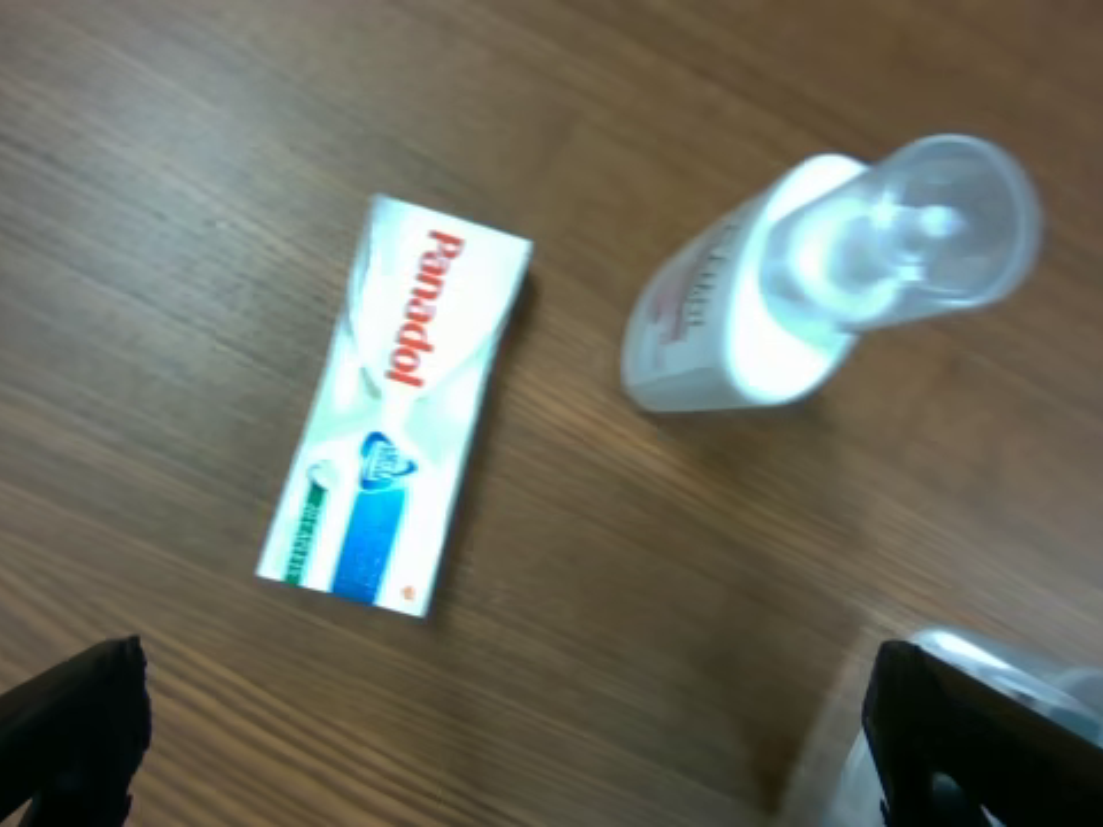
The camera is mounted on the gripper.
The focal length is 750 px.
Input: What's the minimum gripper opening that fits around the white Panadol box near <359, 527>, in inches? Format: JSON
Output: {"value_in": 2}
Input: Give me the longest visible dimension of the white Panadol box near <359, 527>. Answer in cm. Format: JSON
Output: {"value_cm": 12}
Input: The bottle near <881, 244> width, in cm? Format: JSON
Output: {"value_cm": 4}
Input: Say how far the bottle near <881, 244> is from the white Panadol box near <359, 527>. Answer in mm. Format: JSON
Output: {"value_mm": 156}
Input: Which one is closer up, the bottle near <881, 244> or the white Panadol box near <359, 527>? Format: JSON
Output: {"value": "bottle"}
